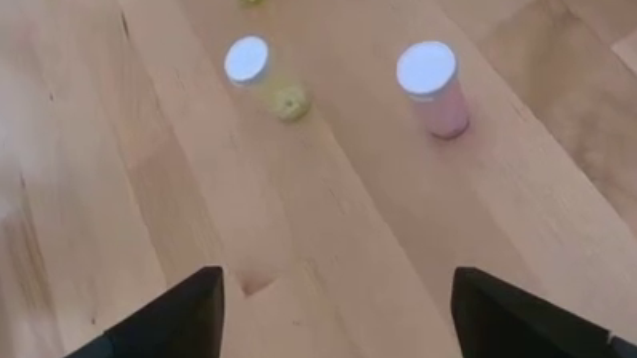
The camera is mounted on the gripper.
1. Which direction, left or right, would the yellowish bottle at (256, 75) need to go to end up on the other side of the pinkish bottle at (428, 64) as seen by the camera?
Right
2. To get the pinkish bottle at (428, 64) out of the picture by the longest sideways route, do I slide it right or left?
Left
